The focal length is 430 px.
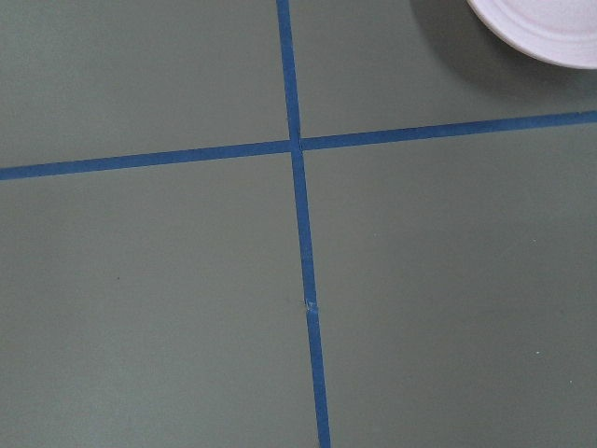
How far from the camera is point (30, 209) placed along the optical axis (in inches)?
14.51

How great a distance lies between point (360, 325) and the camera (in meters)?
0.370

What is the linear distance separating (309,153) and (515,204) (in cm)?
17.8

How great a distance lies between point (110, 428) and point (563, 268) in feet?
1.352

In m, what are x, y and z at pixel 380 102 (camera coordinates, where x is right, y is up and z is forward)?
(0.067, 0.103, 0.360)

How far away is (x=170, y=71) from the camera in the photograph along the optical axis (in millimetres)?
362

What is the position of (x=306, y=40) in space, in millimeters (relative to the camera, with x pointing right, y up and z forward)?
(6, 154, 359)

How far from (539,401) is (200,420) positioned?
0.292 metres

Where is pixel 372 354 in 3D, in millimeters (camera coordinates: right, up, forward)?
(63, -109, 371)

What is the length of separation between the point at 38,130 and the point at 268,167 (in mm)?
196

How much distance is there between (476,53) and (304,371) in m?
0.303

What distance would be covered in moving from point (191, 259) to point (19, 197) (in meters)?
0.156

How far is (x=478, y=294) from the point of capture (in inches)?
14.45

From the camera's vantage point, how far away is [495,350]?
1.211ft

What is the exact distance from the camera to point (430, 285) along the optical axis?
0.367 metres

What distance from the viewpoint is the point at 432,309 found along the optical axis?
0.368m

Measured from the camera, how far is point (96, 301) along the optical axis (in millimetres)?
371

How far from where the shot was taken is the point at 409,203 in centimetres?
36.4
